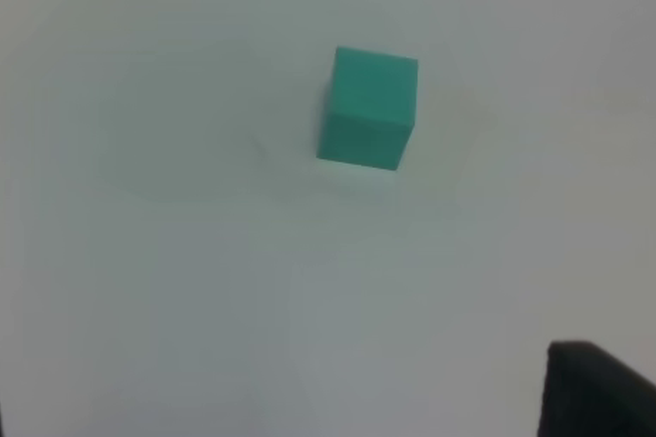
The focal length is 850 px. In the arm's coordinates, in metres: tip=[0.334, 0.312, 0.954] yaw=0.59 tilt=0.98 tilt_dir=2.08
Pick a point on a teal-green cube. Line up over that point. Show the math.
Teal-green cube: pixel (368, 107)
Where the gripper would land: below the image
Offset right in the image ≈ 0.071 m
Offset up in the image ≈ 0.187 m
Image right, in the arm's axes = (cos(yaw), sin(yaw)) = (cos(0.59), sin(0.59)) = (0.831, 0.556)
Image up, in the arm's axes = (-sin(yaw), cos(yaw)) = (-0.556, 0.831)
Move = offset right × image right + offset up × image up = 0.071 × (0.831, 0.556) + 0.187 × (-0.556, 0.831) = (-0.045, 0.195) m
New position = tip + move = (0.334, 0.312) + (-0.045, 0.195) = (0.289, 0.507) m
Distance to move = √((-0.045)² + 0.195²) = 0.200 m
Already lined up (within 0.02 m)? 0.200 ≥ 0.02, so no
